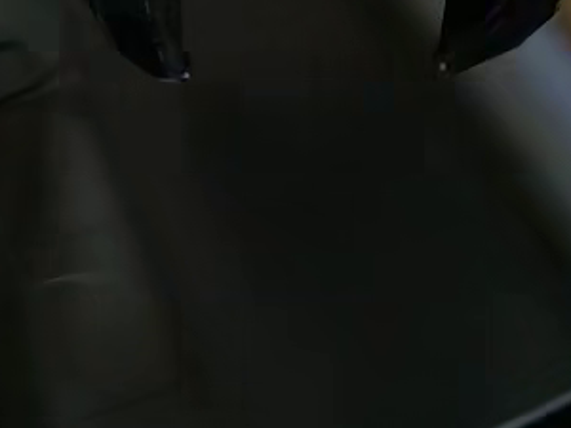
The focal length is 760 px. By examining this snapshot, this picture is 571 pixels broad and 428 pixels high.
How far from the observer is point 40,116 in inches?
31.36

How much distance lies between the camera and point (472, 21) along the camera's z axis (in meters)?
0.095

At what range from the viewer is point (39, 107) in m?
0.797

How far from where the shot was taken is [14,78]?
80.3 centimetres

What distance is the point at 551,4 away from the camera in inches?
3.43

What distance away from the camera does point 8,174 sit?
78.1cm
